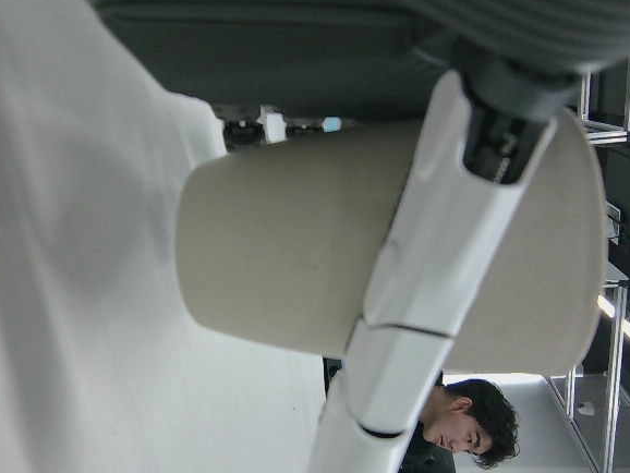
**For the spot at pixel column 192, row 13 and the spot at pixel column 98, row 258, which is farther from the camera?**
The spot at pixel column 98, row 258.

**distance the spot at pixel column 545, row 150 and the spot at pixel column 444, row 268**
Approximately 3.9 cm.

**camera to the spot at pixel column 444, row 268 distance pls**
Approximately 8.1 cm.

**From where this photo was taken, how far away is the spot at pixel column 471, row 250?**
Approximately 7.9 cm.

